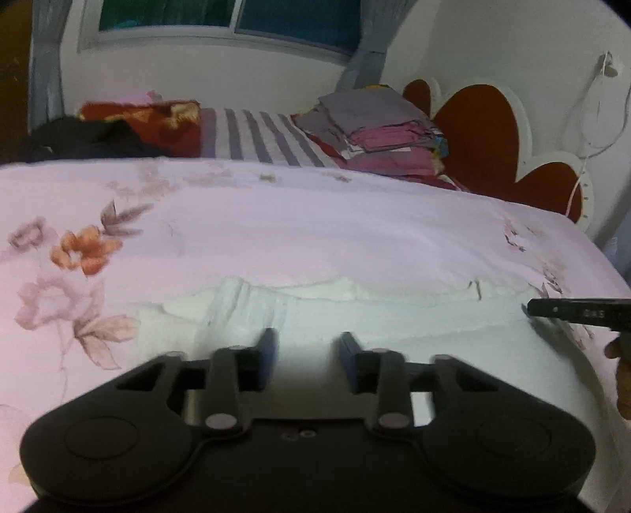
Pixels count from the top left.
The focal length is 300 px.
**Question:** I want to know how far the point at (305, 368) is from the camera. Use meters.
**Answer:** 0.152 m

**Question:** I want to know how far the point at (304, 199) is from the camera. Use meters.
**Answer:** 0.296 m

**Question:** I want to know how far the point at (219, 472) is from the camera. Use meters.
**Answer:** 0.044 m

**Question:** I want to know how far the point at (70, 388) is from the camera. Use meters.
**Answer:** 0.104 m

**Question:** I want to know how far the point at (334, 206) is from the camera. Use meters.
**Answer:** 0.303 m

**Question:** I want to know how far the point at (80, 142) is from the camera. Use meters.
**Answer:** 0.599 m

